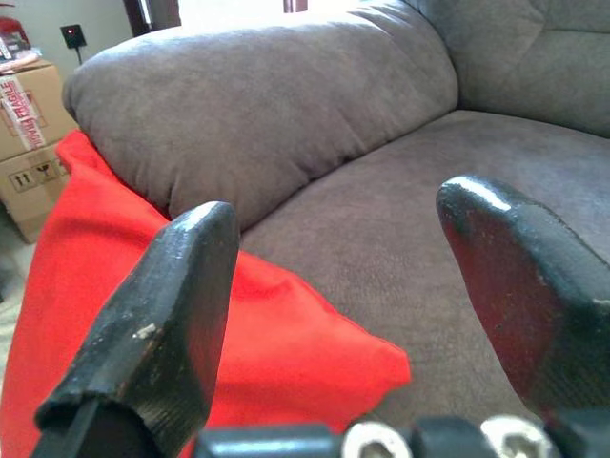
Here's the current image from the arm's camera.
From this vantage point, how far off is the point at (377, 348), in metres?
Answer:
0.238
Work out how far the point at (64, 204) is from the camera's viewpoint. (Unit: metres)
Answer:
0.361
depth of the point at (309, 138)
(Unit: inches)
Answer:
17.1
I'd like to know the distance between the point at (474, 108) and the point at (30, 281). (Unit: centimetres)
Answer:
65.9
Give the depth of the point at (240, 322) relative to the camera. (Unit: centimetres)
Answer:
26.3
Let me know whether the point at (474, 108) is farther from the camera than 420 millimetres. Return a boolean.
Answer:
true
